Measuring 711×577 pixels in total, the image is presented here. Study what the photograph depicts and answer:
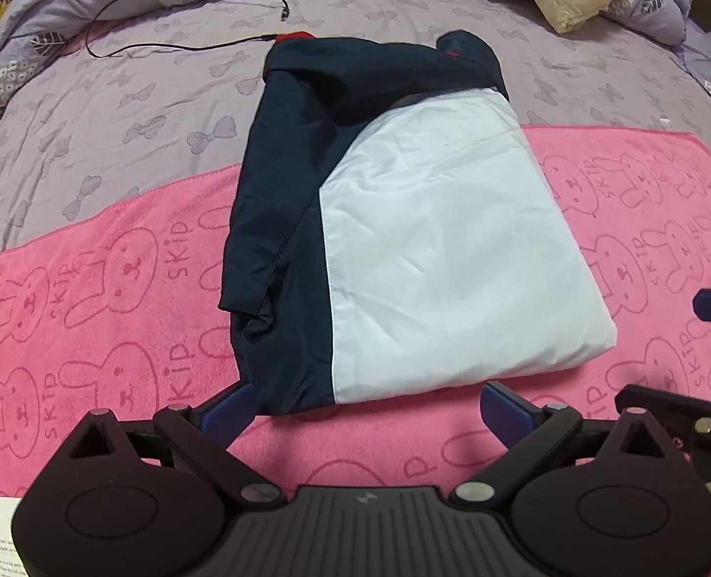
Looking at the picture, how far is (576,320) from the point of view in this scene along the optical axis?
168mm

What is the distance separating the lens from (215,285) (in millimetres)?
240

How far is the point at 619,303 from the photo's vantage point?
238 millimetres

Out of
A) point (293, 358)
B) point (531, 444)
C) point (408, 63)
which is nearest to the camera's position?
point (531, 444)

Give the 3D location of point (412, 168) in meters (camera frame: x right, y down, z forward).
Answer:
(0.034, -0.073, 0.209)

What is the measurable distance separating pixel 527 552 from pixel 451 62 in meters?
0.312

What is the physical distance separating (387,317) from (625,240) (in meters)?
0.260

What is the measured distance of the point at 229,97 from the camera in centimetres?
33.6

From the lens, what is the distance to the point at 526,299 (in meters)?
0.174

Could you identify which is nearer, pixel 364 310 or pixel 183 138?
pixel 364 310

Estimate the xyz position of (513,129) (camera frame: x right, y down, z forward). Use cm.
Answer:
(11.8, -12.1, 23.5)

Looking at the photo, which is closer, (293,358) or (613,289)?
(293,358)

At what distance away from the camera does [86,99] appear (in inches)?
14.15

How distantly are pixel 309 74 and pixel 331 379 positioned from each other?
0.680 feet

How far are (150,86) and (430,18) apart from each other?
1.355ft

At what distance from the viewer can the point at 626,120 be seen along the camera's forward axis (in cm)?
36.3

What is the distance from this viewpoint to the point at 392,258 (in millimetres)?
186
